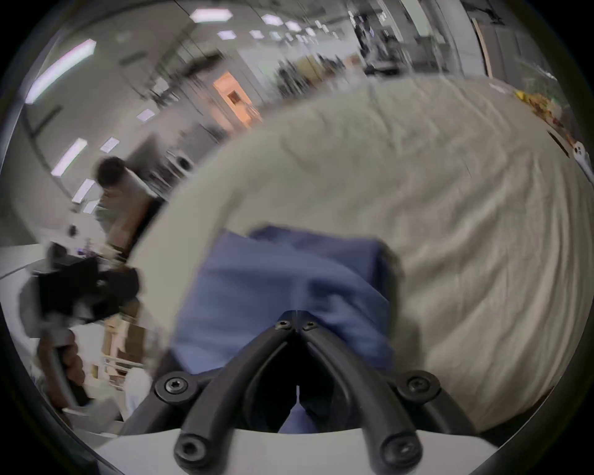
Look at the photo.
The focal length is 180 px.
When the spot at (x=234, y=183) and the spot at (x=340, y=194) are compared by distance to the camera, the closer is the spot at (x=340, y=194).
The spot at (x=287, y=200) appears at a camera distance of 253 millimetres.
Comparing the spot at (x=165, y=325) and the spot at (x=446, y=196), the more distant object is the spot at (x=165, y=325).
